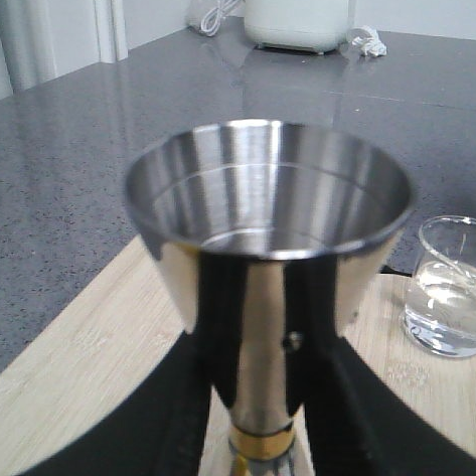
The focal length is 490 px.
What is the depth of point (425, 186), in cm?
48.7
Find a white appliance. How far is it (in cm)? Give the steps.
Location: (312, 22)
Endpoints: (245, 23), (350, 23)
Apparent size = 350 - 245 = 105 px
Actual size ≈ 20.6 cm
Distance from the camera = focal length * actual size / apparent size = 490 * 20.6 / 105 = 96.1 cm
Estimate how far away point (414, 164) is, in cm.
53.2
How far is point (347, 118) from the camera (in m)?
0.655
